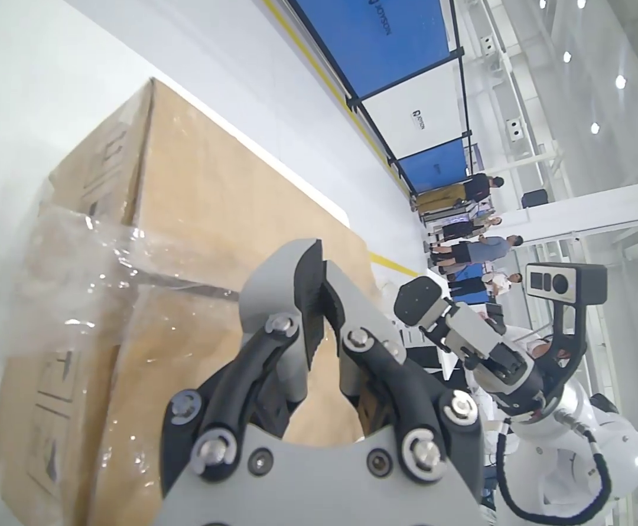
- Find which of the surface at (186, 52) and the surface at (232, 214) lies farther from the camera.
- That's the surface at (186, 52).
- Find which of the surface at (149, 334) and the surface at (79, 32) lies farther from the camera.
- That's the surface at (79, 32).
- Find which of the surface at (53, 148) and the surface at (417, 141) lies farther from the camera.
- That's the surface at (417, 141).
